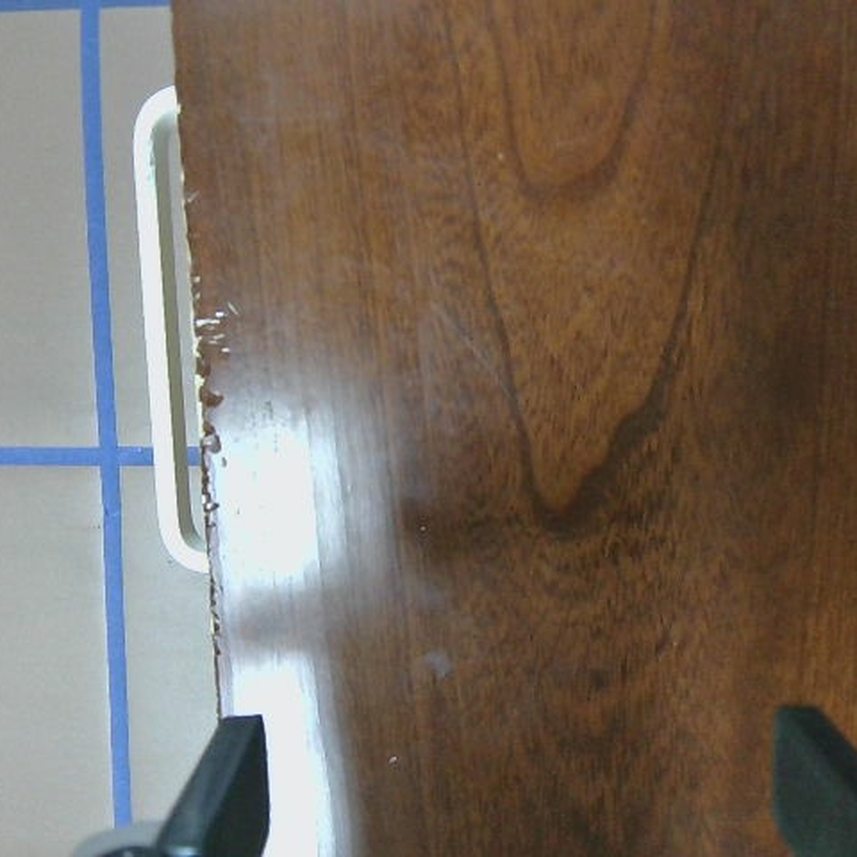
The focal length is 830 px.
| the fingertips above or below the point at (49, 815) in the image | above |
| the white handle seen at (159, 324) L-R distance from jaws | left 11.3 cm |
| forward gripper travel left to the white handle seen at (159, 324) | 13.5 cm |
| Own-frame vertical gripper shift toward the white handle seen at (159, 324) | up |
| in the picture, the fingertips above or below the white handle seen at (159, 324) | below |
